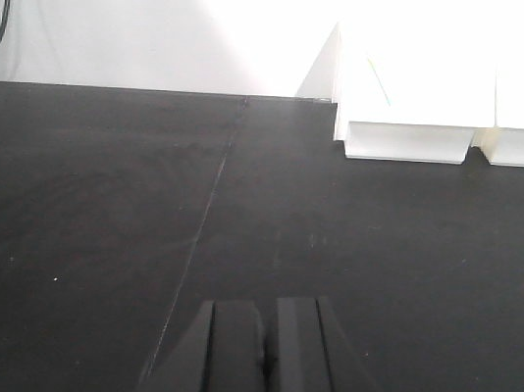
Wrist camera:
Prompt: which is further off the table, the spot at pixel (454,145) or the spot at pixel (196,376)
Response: spot at pixel (196,376)

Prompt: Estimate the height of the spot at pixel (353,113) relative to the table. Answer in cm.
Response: 6.1

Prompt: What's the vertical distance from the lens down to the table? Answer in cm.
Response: 24.2

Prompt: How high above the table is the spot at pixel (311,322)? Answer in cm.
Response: 16.9

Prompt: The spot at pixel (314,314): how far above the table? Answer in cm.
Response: 16.9

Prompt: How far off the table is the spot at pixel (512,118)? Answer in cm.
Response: 6.4

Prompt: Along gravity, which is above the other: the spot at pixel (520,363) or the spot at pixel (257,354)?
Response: spot at pixel (257,354)

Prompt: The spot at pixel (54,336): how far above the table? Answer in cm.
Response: 0.0

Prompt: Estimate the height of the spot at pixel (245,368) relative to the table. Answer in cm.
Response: 17.0

